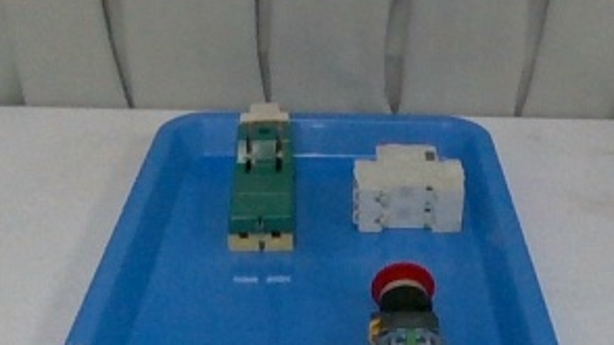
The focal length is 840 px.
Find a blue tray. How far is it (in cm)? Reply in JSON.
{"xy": [195, 329], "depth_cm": 49.6}
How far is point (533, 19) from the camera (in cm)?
69.5
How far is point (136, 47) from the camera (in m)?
0.70
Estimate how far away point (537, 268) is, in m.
0.56
